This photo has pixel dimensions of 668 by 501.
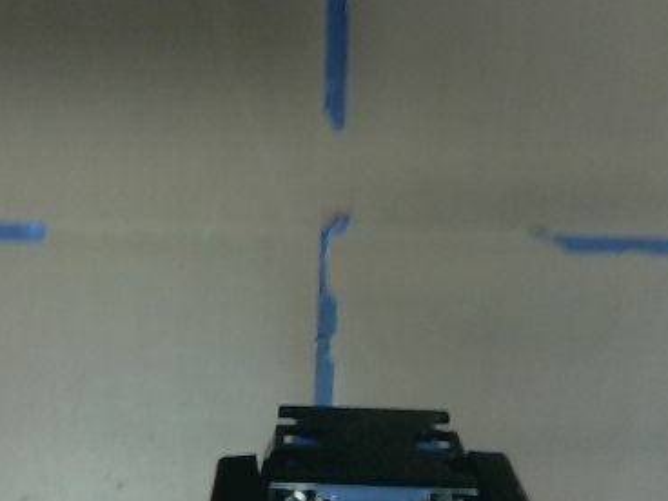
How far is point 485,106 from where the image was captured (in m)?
0.390

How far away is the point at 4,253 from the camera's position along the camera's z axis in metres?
0.401

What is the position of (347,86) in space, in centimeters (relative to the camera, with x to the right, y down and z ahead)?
(0.6, -7.5, 38.1)

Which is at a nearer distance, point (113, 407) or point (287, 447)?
point (287, 447)

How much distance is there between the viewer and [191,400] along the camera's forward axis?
1.462ft

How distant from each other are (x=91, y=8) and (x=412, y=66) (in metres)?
0.145

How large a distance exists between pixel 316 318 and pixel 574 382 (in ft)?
0.473

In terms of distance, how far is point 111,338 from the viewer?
426 mm

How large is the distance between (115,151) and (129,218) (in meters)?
0.034

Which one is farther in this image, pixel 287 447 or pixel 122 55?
pixel 122 55

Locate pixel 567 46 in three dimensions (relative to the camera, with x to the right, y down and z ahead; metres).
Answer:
(0.105, -0.093, 0.382)

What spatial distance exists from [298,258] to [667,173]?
0.183 metres

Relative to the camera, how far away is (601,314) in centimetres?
44.4

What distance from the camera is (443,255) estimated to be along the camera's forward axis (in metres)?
0.421

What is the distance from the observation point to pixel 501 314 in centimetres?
43.9

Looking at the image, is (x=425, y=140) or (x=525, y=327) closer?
(x=425, y=140)

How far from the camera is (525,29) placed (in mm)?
377

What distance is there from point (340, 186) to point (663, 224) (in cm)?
16.2

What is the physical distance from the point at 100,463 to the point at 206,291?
12.0 cm

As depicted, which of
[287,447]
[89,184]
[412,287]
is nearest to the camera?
[287,447]

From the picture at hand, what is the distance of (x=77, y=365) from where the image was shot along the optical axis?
16.96 inches

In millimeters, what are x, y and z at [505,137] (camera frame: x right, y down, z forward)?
(80, -54, 398)

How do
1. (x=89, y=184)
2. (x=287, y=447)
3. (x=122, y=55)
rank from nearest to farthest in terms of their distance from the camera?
(x=287, y=447)
(x=122, y=55)
(x=89, y=184)
